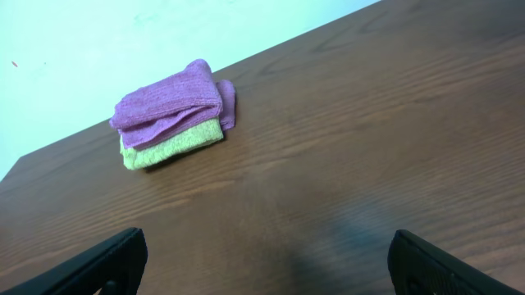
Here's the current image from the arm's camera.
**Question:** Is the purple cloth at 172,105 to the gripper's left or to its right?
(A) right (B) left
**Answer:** (B)

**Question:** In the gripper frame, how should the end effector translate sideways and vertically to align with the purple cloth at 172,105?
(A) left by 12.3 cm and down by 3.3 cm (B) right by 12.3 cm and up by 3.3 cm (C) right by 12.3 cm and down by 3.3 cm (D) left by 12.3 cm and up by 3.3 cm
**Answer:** (A)

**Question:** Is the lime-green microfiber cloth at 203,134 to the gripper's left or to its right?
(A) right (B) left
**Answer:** (B)

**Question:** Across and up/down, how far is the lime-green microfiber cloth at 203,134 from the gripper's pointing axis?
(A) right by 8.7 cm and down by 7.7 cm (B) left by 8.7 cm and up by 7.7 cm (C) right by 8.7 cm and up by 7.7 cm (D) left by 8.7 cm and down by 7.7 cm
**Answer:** (D)

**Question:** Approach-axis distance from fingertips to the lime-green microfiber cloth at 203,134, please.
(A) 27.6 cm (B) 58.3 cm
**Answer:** (A)

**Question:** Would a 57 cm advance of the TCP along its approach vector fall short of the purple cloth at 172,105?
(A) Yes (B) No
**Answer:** (B)

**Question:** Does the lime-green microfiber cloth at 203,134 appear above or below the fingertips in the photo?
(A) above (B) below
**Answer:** (A)

